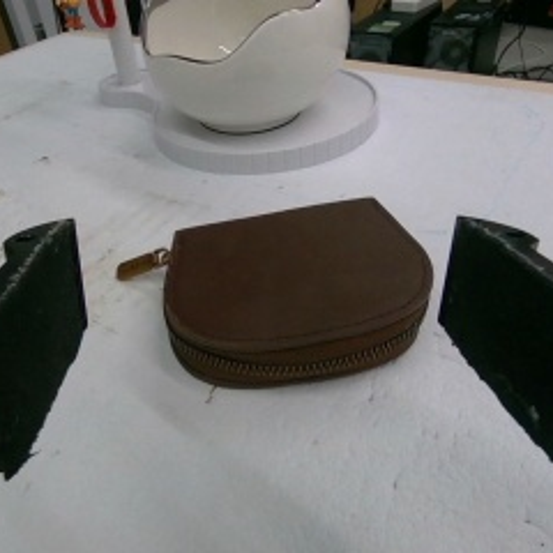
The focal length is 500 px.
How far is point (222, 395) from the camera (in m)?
0.192
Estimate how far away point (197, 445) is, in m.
0.176
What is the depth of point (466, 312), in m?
0.101
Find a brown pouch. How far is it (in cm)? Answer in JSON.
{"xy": [300, 282], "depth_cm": 19.6}
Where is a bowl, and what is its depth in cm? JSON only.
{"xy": [245, 56], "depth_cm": 27.7}
